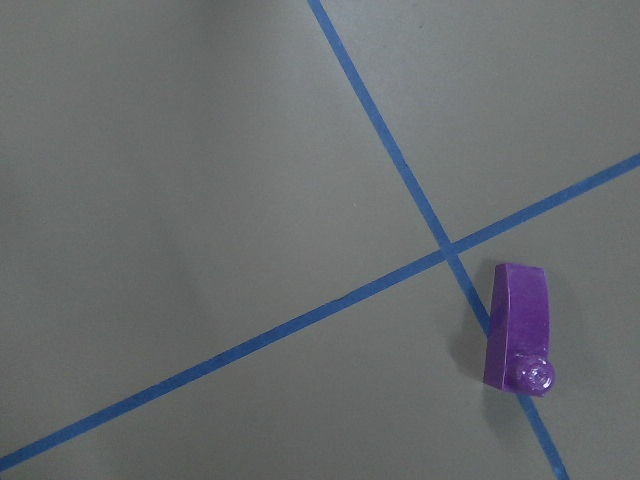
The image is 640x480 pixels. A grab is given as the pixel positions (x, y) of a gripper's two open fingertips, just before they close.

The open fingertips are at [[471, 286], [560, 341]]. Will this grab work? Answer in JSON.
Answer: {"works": true}

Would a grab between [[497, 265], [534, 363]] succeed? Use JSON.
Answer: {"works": false, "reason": "finger_hits_object"}

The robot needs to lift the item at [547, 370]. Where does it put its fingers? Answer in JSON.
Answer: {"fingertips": [[481, 322], [552, 330]]}

